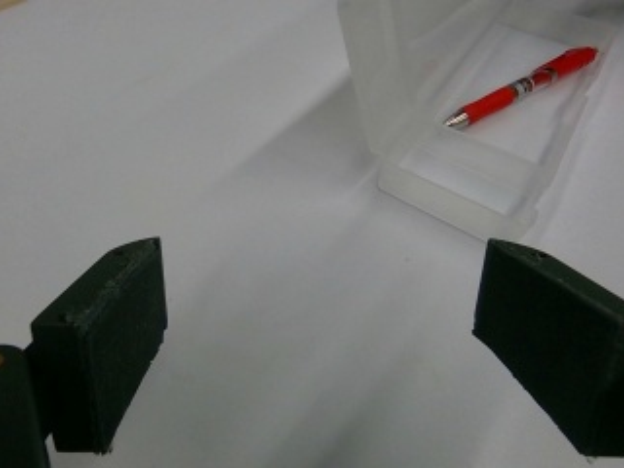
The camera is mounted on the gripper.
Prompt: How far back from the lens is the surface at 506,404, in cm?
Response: 16.2 centimeters

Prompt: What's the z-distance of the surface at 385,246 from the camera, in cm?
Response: 20.1 centimeters

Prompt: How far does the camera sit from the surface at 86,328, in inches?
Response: 2.4 inches

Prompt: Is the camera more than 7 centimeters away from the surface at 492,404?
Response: yes

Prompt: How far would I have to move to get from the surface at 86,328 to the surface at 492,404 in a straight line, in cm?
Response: 15.1 centimeters

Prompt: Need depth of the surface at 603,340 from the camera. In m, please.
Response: 0.070 meters

